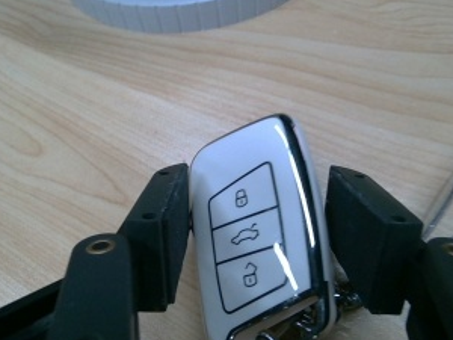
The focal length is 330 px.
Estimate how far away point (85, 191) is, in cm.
12.9
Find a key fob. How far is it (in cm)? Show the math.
Location: (265, 257)
Endpoints: (196, 243), (325, 228)
Size in pixels = sqrt((325 - 196)^2 + (243 - 228)^2) = 130 px
Real size ≈ 3.5 cm
Depth = focal length * real size / size in pixels = 330 * 3.5 / 130 = 8.9 cm
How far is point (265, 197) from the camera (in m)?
0.094
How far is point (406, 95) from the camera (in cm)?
14.1
